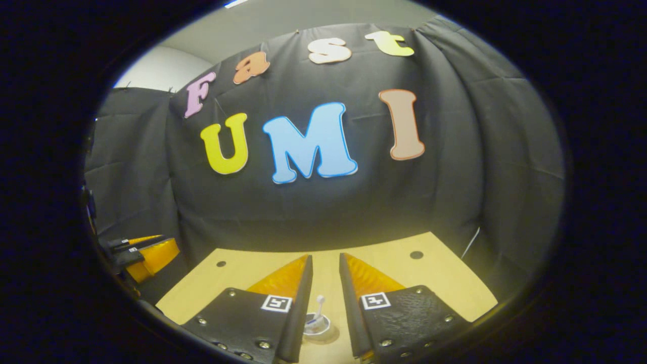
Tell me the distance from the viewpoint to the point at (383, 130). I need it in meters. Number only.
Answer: 0.525
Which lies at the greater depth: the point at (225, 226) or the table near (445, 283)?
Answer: point at (225, 226)
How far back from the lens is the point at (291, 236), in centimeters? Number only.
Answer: 75.7
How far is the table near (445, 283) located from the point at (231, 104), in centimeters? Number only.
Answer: 115.9
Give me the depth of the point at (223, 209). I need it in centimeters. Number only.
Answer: 79.1
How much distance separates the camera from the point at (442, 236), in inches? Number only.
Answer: 24.3
